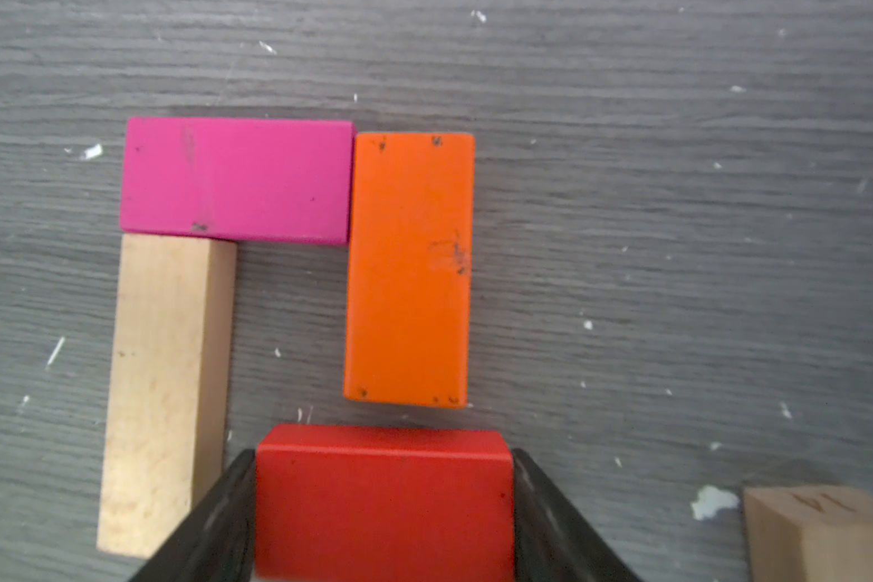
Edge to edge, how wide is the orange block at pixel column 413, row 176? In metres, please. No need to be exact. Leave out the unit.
0.03

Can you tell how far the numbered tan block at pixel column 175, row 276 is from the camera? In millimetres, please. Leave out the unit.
93

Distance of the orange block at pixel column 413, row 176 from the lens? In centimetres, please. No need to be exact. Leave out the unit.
9

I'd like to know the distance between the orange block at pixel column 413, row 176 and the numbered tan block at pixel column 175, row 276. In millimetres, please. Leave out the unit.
63

